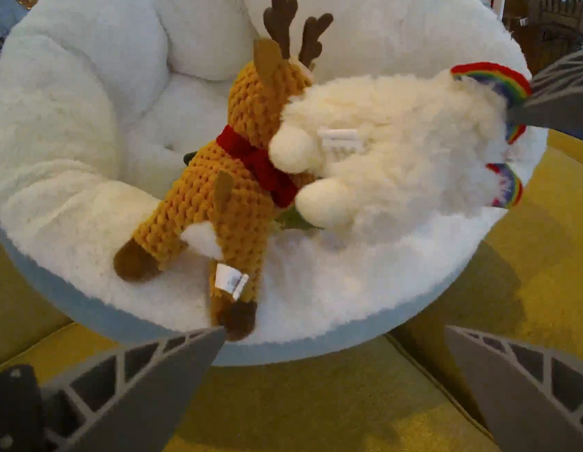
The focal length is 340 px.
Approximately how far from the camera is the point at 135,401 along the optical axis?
7.1 centimetres

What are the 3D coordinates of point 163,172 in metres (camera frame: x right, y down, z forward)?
(-0.142, -0.059, 0.380)

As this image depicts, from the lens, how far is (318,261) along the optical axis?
0.768 feet

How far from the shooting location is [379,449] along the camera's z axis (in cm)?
24.7

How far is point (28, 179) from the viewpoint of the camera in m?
0.207

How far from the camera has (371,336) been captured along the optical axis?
258 mm

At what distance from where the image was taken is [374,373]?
304 mm

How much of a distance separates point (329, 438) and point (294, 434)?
1.15 inches

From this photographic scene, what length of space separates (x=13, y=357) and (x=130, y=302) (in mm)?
371

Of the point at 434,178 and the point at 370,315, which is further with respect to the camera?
the point at 370,315

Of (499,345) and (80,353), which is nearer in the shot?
(499,345)

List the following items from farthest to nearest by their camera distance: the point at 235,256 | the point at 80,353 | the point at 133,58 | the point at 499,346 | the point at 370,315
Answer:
the point at 80,353 → the point at 133,58 → the point at 370,315 → the point at 235,256 → the point at 499,346

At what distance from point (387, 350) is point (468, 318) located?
0.311 feet

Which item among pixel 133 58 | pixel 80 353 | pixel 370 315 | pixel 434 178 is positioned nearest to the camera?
pixel 434 178

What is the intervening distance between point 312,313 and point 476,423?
213 millimetres

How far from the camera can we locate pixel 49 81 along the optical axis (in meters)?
0.244

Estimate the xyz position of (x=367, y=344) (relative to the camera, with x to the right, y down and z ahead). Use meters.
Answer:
(0.077, 0.122, 0.333)

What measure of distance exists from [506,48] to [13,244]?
0.411 metres

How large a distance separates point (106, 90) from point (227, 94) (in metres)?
0.163

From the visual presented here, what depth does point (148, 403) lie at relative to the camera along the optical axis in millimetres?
75

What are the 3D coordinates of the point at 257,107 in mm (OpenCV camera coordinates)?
(-19, -64, 182)

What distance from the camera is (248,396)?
29.4cm

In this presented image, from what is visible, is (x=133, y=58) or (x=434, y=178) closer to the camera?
(x=434, y=178)
